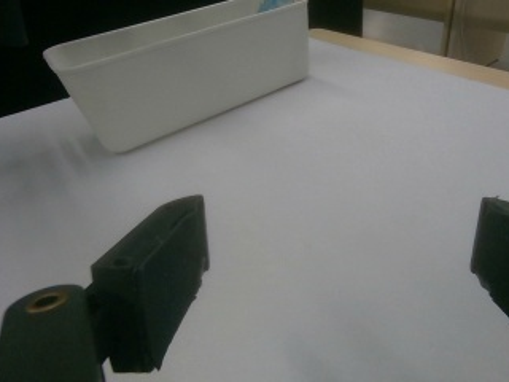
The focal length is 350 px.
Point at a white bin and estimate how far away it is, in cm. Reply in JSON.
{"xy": [155, 75], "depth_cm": 33.5}
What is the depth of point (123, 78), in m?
0.319
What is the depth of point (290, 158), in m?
0.323
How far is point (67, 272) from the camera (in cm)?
24.3
